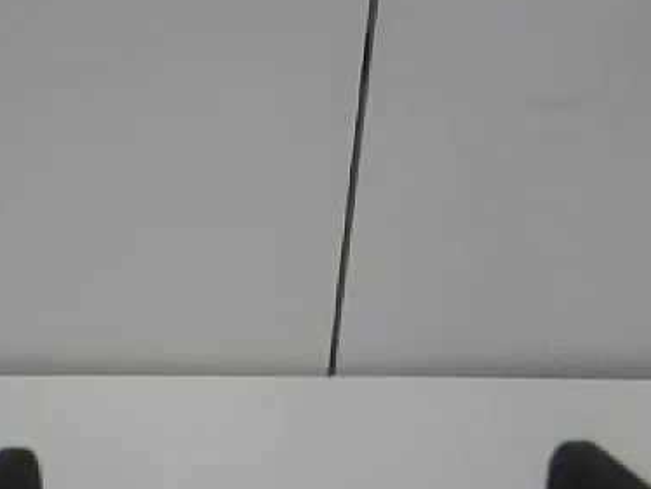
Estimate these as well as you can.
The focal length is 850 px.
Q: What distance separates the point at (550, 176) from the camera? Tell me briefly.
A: Its depth is about 24.4 inches.
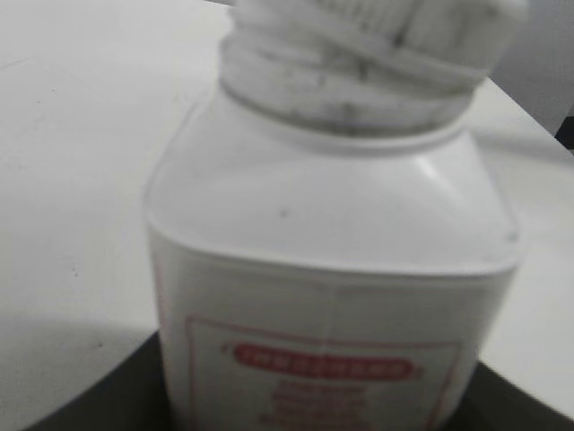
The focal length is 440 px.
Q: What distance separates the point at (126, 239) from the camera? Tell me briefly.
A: Its depth is about 6.8 inches.
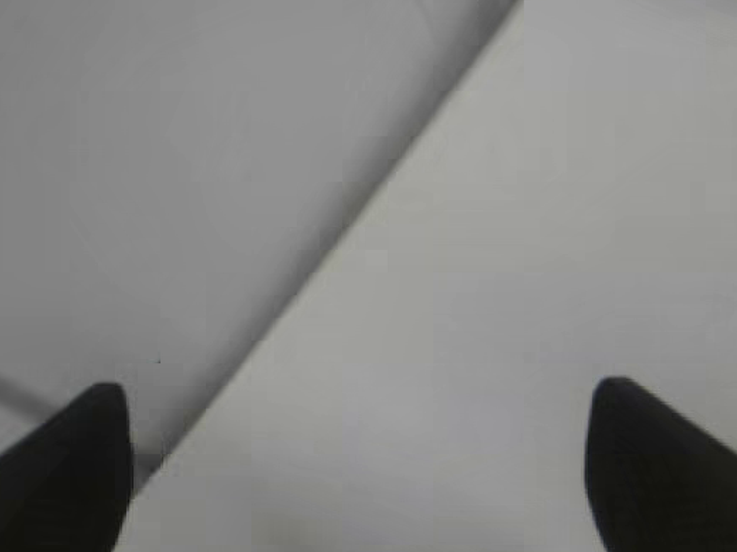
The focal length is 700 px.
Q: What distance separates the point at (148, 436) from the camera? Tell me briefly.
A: Its depth is about 14.5 inches.
